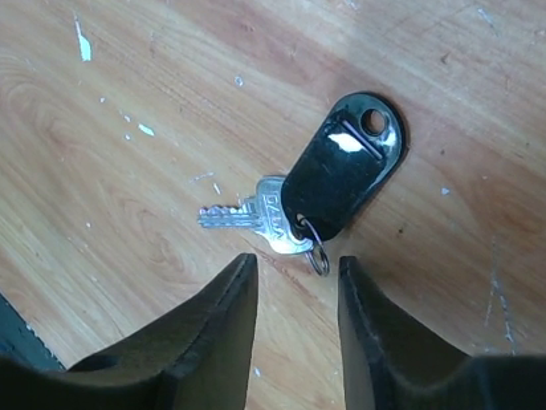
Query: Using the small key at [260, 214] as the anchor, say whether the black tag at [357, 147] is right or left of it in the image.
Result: right
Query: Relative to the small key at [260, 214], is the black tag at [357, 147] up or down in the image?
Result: up
